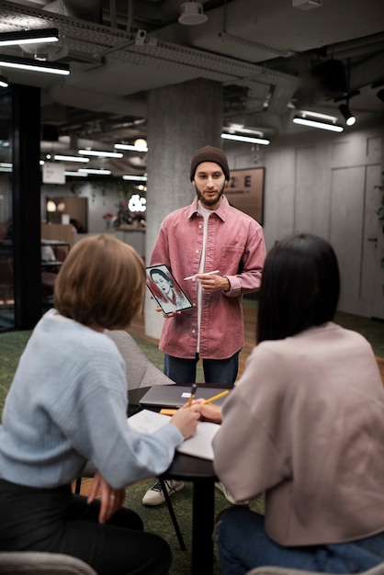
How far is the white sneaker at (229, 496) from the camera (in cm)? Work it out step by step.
Edges: (215, 483), (247, 504)
Actual size across the view ~ 20.6 cm
Apparent size = sqrt((247 - 215)**2 + (504 - 483)**2) = 38 px
Focal length ~ 570 px
Distance from the camera = focal length * actual size / apparent size = 570 * 20.6 / 38 = 309.0 cm
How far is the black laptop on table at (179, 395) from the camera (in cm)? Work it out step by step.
Edges: (146, 391), (230, 389)
Actual size across the view ~ 31.4 cm
Apparent size = sqrt((230 - 146)**2 + (391 - 389)**2) = 84 px
Distance from the camera = focal length * actual size / apparent size = 570 * 31.4 / 84 = 213.1 cm
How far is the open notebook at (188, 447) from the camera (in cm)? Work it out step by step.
Edges: (128, 422), (213, 440)
Actual size across the view ~ 27.6 cm
Apparent size = sqrt((213 - 128)**2 + (440 - 422)**2) = 87 px
Distance from the camera = focal length * actual size / apparent size = 570 * 27.6 / 87 = 180.8 cm
